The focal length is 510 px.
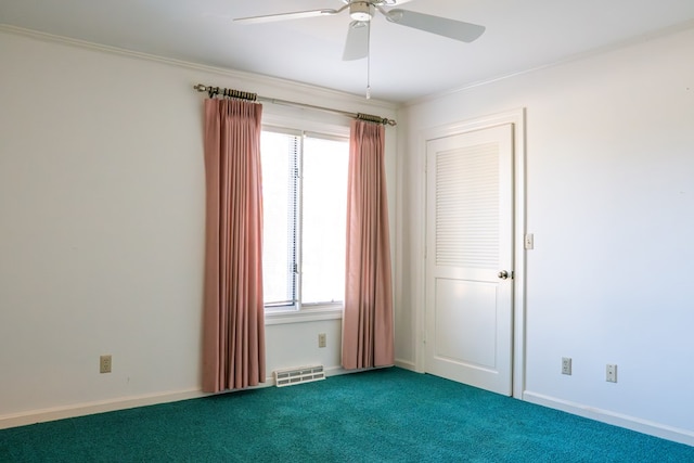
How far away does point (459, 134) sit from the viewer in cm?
448

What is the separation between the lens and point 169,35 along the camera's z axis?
335cm

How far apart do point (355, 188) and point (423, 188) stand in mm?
668

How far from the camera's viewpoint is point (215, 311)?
3.83 m

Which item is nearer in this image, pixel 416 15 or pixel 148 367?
pixel 416 15

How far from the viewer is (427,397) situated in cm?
397

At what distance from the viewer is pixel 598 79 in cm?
352

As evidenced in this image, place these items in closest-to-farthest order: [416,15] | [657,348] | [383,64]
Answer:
[416,15] → [657,348] → [383,64]

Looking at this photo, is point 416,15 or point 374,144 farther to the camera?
point 374,144

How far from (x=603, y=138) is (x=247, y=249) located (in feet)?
8.83

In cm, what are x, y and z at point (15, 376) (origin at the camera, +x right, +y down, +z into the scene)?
(-209, 92, 323)

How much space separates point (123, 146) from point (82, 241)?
0.71 m

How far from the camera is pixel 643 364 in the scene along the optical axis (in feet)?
10.7

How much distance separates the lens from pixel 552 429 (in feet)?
10.7

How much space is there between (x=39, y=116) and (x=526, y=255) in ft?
11.7

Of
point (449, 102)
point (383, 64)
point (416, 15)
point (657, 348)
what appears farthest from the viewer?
point (449, 102)

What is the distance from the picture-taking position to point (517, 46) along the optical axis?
3.46 m

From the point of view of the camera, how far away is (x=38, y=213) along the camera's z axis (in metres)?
3.34

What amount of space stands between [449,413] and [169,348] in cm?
208

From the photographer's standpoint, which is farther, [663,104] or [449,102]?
[449,102]

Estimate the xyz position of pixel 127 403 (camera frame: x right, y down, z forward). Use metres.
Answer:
(-1.54, 1.21, 3.58)

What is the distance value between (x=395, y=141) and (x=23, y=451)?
3.82 meters

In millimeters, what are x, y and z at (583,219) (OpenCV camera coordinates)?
(1662, -84, 3584)
